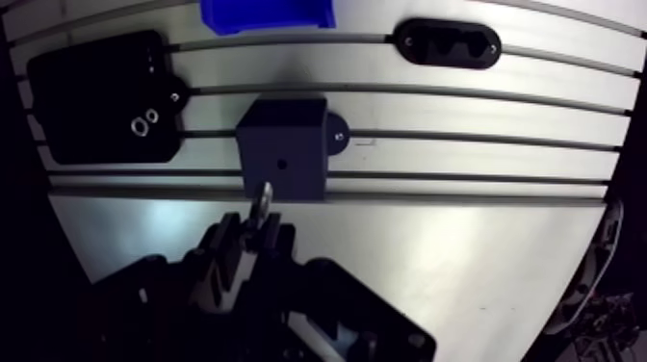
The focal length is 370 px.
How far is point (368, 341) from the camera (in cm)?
9.5
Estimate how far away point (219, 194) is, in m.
0.430
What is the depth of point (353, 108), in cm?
36.4
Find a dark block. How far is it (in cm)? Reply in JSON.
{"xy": [281, 126], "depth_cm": 30.7}
